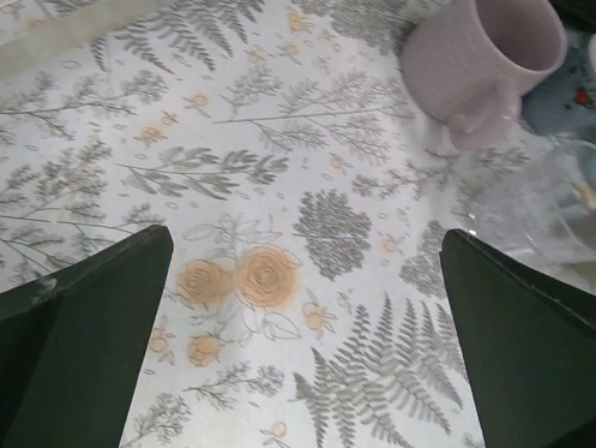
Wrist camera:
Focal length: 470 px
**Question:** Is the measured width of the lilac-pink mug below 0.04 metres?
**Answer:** No

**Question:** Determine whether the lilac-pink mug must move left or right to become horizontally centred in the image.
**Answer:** Left

